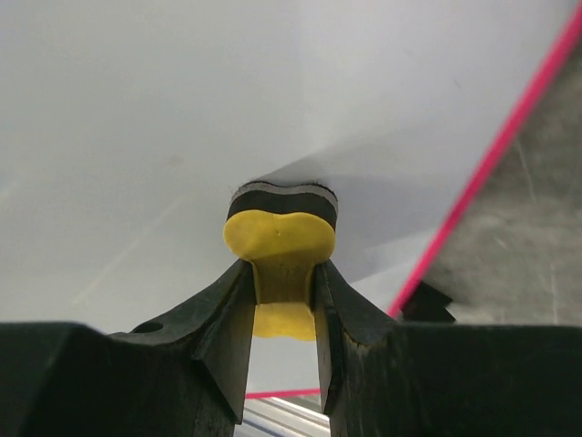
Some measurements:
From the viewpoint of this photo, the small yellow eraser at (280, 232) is one hundred fifteen millimetres away.
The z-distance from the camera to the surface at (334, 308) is eighty-nine millimetres.
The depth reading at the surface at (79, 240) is one hundred sixty-one millimetres.
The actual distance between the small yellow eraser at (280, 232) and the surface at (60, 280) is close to one hundred thirty-two millimetres.
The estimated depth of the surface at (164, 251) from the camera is one hundred fifty-eight millimetres.
